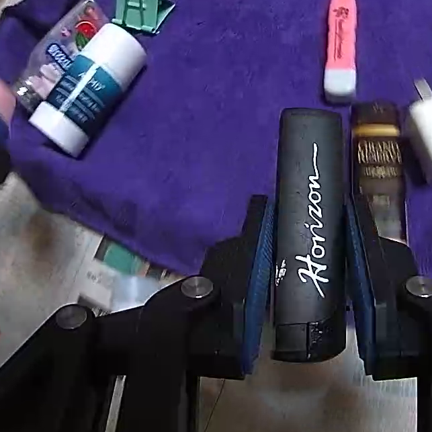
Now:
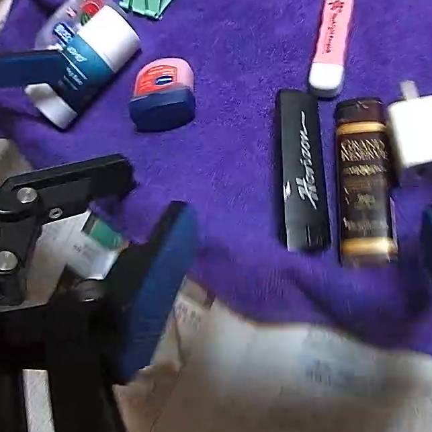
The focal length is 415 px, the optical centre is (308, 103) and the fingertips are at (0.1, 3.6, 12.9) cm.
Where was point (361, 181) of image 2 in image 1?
[376, 183]
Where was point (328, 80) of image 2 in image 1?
[343, 86]
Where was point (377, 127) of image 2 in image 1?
[392, 129]
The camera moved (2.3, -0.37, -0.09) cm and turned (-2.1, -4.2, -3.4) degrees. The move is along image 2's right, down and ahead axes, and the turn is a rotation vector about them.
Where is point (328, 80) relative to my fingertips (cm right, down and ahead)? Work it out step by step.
Same point in image 1: (343, 86)
Lens distortion: small
Without the rotation = (343, 86) rotated by (2.1, 4.2, 3.4) degrees = (375, 74)
Parallax in x = 375 - 328 = 47 px
Pixels from centre = 375 - 308 = 67 px
Depth = (focal length * move right - pixels from centre * move ahead) / parallax = (415 * 2.3 - 67 * (-0.09)) / 47 = (954.5 - (-6.03)) / 47 = 960.53 / 47 = 20.4 cm
Right of the camera = (x - centre x) * depth / focal length = (328 - 308) * 20.4 / 415 = 1.0 cm
Down from the camera = (y - centre y) * depth / focal length = (80 - 103) * 20.4 / 415 = -1.1 cm
From the fingertips = (right, down, depth) - fingertips = (1.0, -1.1, 20.4) - (0.1, 3.6, 12.9) = (0.9, -4.7, 7.5) cm
Between the fingers? no
